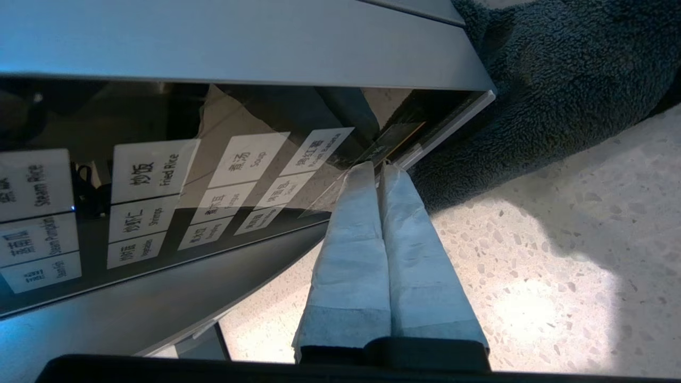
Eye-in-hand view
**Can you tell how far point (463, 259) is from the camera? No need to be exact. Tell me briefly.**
Maybe 16 cm.

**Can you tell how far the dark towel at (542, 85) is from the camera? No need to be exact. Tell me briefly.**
Maybe 11 cm.

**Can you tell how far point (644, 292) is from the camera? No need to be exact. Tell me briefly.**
Maybe 11 cm.

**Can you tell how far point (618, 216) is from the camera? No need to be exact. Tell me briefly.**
Maybe 11 cm.

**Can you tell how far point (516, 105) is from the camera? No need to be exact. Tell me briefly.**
Maybe 12 cm.

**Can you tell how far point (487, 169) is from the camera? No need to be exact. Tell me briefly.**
Maybe 13 cm.

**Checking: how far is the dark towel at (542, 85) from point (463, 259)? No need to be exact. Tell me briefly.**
8 cm

